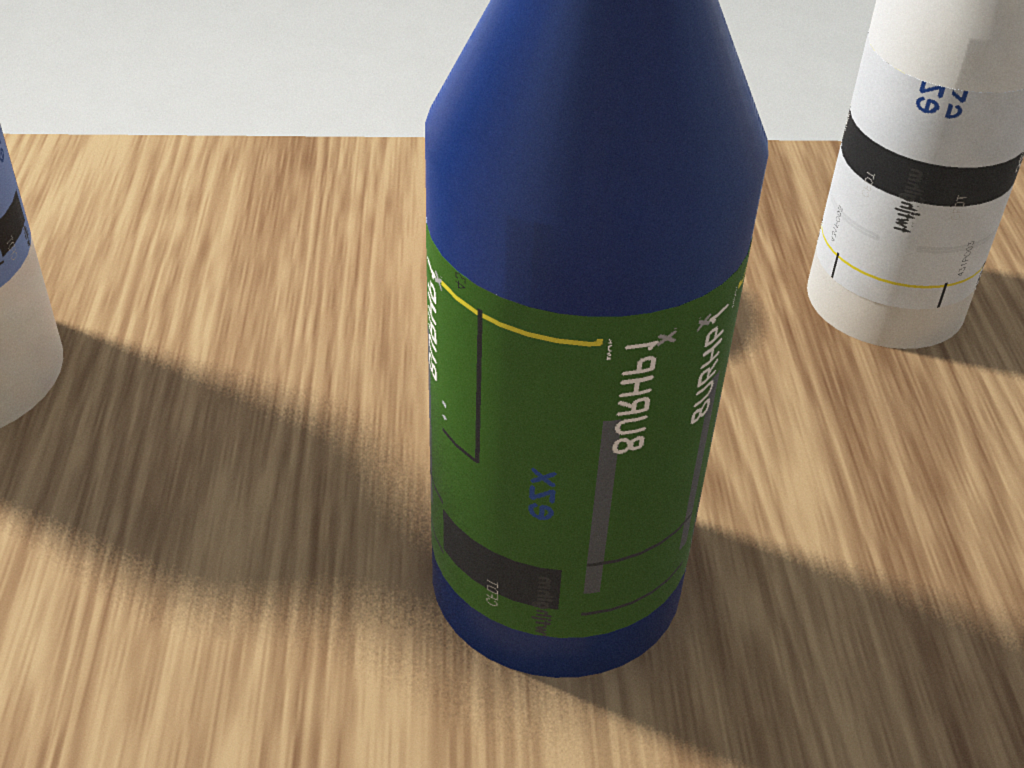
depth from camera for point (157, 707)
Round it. The depth is 27 centimeters.
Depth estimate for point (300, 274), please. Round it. Around 38 centimeters.
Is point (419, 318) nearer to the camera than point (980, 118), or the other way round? Point (980, 118) is the nearer one.
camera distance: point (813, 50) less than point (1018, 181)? No.
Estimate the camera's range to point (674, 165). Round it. Somewhere near 19 centimeters.
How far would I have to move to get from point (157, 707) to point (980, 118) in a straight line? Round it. Estimated: 24 centimeters.
